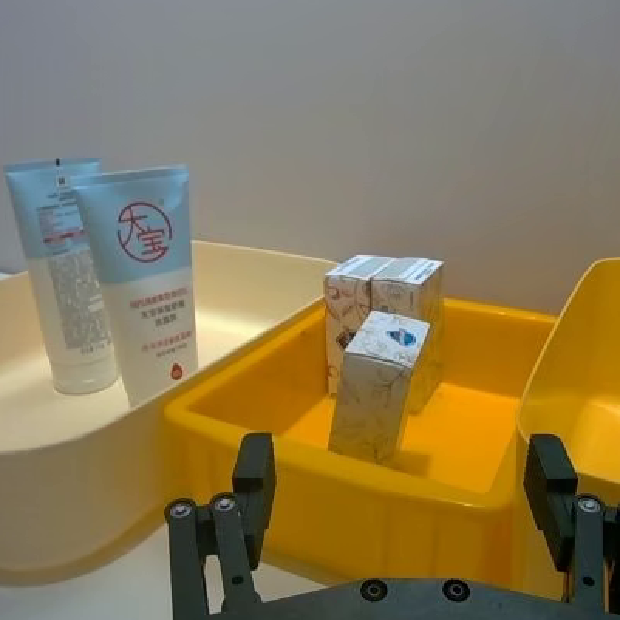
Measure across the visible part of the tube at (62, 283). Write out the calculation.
Physical size ≈ 17.3 cm
Edge pixels: (52, 161), (71, 392)
Size in the image = √((71 - 52)² + (392 - 161)²) = 232 px
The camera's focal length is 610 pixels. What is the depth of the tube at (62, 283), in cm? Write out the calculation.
Depth = focal length × physical size / size in the image = 610 × 17.3 / 232 = 45.5 cm
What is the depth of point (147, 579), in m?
0.301
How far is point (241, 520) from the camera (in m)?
0.150
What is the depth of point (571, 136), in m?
0.425
